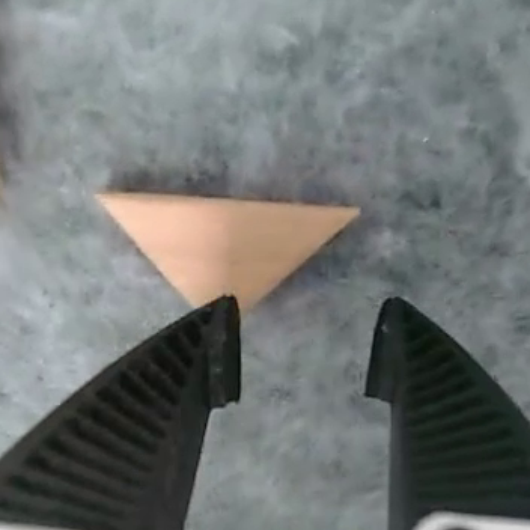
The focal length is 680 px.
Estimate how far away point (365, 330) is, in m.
0.140
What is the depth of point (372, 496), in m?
0.148
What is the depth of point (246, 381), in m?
0.142
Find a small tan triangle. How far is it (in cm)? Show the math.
Position in the image: (229, 240)
Endpoints: (221, 295), (227, 199)
Size in the image = √((227 - 221)² + (295 - 199)²) = 96 px
Physical size ≈ 1.8 cm
Depth = focal length × physical size / size in the image = 680 × 1.8 / 96 = 12.8 cm
